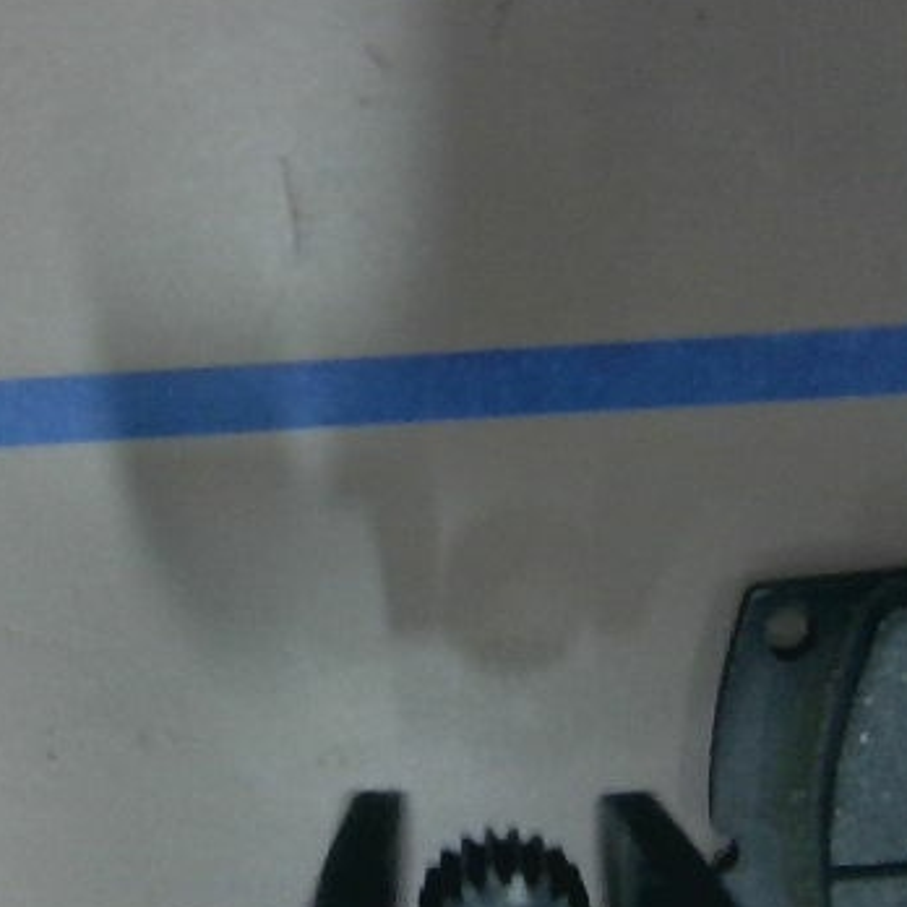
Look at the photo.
Along the camera's viewing axis, the gear seen at (501, 903) is 0.160 m out.
From the hand camera's perspective, the gear seen at (501, 903) is offset from the gripper centerline by 0.005 m down.
